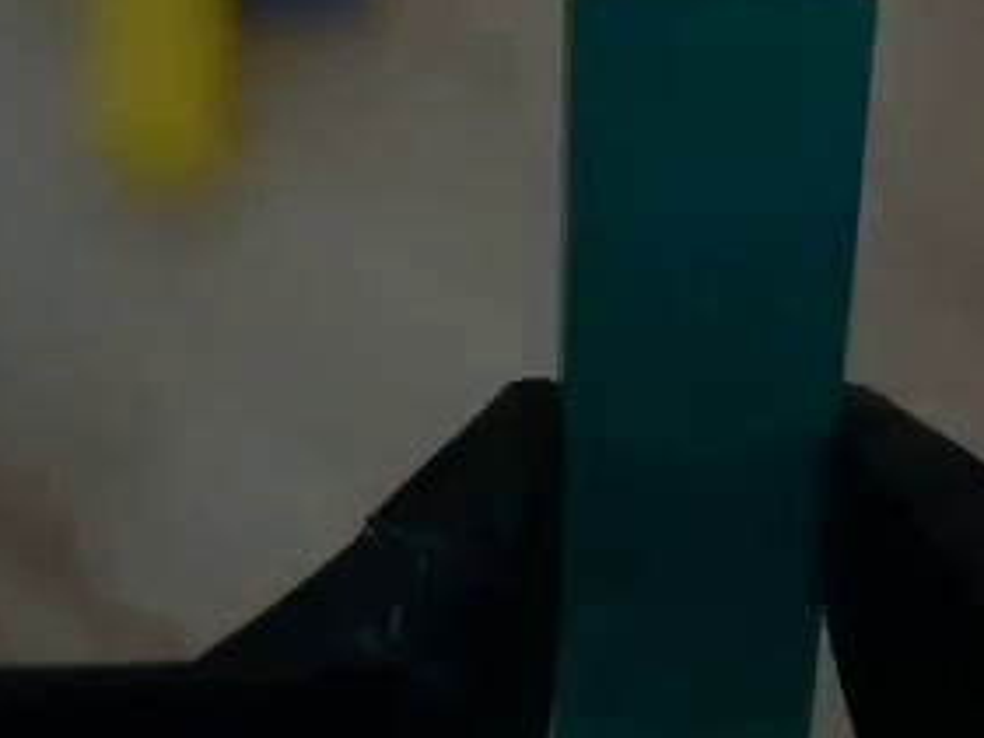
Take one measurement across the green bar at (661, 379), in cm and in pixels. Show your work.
Real span ≈ 2.3 cm
Edge pixels: (560, 377), (840, 384)
Span in pixels = sqrt((840 - 560)^2 + (384 - 377)^2) = 280 px
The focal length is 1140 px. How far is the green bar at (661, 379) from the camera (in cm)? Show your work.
Depth = focal length * real span / span in pixels = 1140 * 2.3 / 280 = 9.4 cm
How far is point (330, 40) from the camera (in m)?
0.238
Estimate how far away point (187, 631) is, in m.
0.217
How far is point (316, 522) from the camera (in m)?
0.218
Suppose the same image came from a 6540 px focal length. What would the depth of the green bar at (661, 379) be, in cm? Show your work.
Depth = focal length * real span / span in pixels = 6540 * 2.3 / 280 = 53.7 cm
